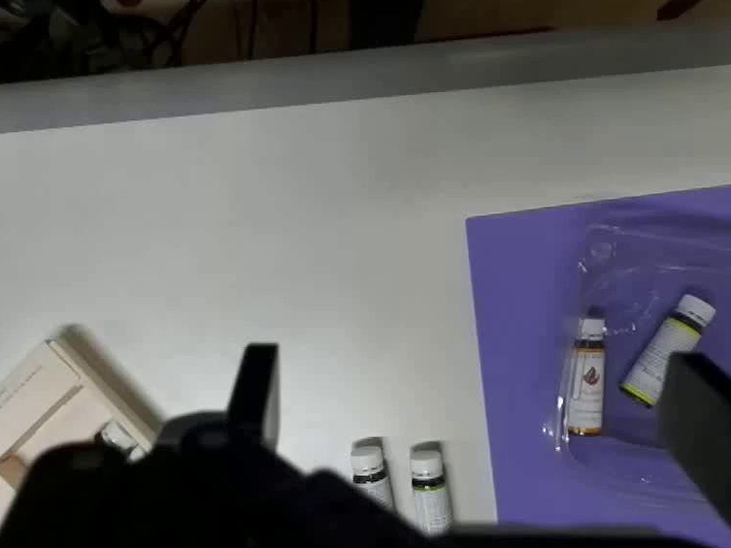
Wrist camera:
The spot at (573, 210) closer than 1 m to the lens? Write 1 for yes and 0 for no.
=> 1
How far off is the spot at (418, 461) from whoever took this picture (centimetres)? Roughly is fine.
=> 49 cm, roughly.
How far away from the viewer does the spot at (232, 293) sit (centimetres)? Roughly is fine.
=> Depth: 49 cm.
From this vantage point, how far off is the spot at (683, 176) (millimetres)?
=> 492 mm or so.
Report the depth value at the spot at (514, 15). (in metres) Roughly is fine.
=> Looks like 1.27 m.
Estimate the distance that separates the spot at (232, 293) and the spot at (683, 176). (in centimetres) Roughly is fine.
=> Somewhere around 32 cm.
